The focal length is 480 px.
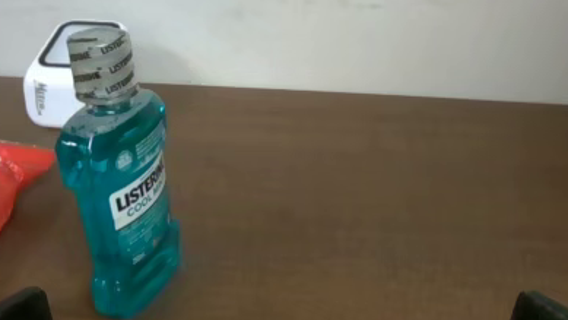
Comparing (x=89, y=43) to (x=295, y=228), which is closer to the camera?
(x=89, y=43)

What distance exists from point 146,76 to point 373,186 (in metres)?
0.36

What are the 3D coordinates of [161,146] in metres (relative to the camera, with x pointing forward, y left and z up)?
(0.284, 0.074, 0.008)

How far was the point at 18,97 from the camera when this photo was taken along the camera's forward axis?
58.8cm

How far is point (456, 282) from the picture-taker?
13.41 inches

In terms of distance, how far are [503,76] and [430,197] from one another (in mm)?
277

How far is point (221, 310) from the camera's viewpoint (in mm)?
312

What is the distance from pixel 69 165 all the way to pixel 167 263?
4.22 inches

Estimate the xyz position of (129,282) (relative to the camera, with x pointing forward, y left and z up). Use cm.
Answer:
(29.2, 9.5, -7.5)

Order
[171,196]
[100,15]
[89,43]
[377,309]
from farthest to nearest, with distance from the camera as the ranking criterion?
[100,15] → [171,196] → [377,309] → [89,43]

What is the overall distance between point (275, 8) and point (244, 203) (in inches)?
11.25

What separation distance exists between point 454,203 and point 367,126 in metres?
0.16

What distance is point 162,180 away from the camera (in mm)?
295

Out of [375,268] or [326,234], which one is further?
[326,234]

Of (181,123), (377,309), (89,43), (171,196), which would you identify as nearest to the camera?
(89,43)

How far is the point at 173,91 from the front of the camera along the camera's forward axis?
0.62m

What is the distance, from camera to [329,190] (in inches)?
17.12

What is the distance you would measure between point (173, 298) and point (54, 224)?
0.439 ft

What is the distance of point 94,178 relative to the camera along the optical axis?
24.6 cm

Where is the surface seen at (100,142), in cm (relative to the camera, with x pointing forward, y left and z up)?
(24.1, 9.4, 0.9)

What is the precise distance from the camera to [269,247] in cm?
36.6

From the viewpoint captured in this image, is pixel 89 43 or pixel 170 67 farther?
pixel 170 67

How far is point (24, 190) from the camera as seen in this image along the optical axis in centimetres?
41.7
